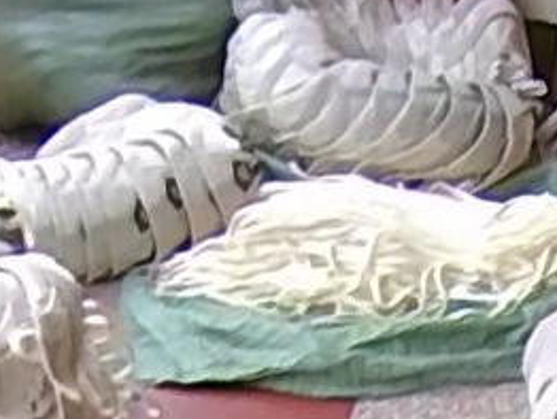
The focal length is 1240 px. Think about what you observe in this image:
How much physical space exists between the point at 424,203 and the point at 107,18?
60.4 cm

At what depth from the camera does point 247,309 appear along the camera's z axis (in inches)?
55.74

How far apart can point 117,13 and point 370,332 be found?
2.292 feet

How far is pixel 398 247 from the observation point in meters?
1.440

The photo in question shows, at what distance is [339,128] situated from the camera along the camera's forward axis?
1550mm

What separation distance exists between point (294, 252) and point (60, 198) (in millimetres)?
278

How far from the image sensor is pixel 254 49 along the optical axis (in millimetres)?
1604

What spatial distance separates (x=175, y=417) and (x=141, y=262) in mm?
275

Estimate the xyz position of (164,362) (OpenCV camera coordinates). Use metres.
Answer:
(-0.123, 0.167, 1.359)

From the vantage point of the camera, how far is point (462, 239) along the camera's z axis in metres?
1.436

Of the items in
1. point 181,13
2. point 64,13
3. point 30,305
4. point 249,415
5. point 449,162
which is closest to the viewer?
point 30,305

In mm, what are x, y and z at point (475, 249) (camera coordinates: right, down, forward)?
(228, 47, 1425)

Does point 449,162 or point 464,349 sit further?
point 449,162

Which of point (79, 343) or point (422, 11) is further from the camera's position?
point (422, 11)

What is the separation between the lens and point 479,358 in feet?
4.448

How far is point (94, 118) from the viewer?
1.619 m

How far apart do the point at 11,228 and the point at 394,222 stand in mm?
462

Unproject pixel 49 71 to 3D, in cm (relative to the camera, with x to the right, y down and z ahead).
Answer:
(-35.2, -21.3, 197.4)

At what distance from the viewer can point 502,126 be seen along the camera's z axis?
1543mm

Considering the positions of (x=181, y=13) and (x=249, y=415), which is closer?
(x=249, y=415)

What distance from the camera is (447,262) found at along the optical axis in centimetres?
140.9

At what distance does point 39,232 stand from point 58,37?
1.858ft

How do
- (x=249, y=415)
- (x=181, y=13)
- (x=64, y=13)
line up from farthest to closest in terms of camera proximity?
(x=64, y=13) → (x=181, y=13) → (x=249, y=415)
